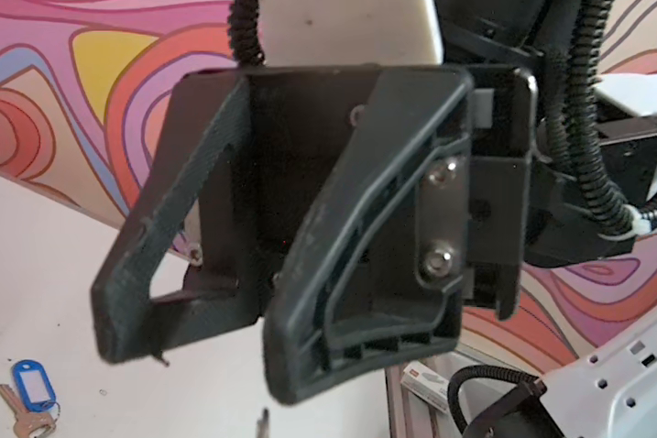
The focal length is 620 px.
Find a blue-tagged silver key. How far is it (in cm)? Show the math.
Location: (29, 406)
Opposite edges: (14, 362), (46, 436)
Apparent span = sqrt((46 - 14)^2 + (436 - 362)^2) = 81 px
Actual span ≈ 6.1 cm
Depth = focal length * actual span / apparent span = 620 * 6.1 / 81 = 46.7 cm
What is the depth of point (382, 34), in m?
0.165
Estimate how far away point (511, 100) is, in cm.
15.9
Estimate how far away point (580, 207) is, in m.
0.238
